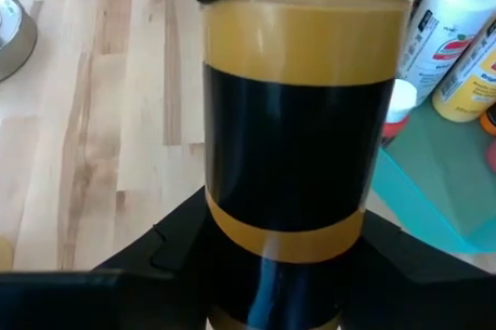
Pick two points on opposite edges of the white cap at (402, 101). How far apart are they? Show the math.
Real size ≈ 3.1 cm
Endpoints: (398, 122), (408, 81)
Size in pixels = √((408 - 398)² + (122 - 81)²) = 42 px
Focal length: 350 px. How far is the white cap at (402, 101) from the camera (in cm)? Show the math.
Depth = focal length · real size / size in pixels = 350 · 3.1 / 42 = 25.8 cm
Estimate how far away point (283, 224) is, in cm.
6.4
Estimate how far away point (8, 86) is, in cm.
39.7
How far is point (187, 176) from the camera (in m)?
0.339
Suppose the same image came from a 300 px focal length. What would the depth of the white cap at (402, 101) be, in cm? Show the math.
Depth = focal length · real size / size in pixels = 300 · 3.1 / 42 = 22.1 cm
